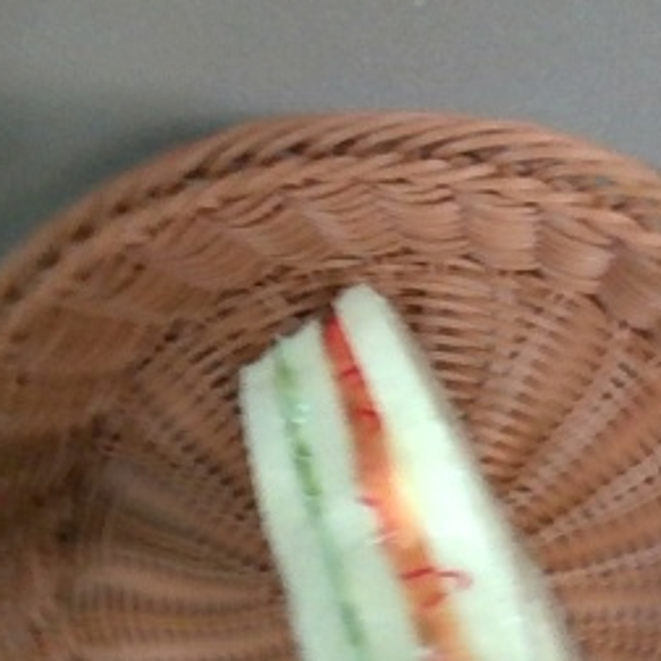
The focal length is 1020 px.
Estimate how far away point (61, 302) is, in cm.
25.4
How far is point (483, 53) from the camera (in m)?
0.279
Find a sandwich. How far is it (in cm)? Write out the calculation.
Location: (415, 615)
Edges: (300, 648), (539, 579)
Span in the image = sqrt((539 - 300)^2 + (648 - 579)^2) = 249 px
Actual span: about 5.8 cm
Distance = focal length * actual span / span in the image = 1020 * 5.8 / 249 = 23.8 cm
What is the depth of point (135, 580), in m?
0.316
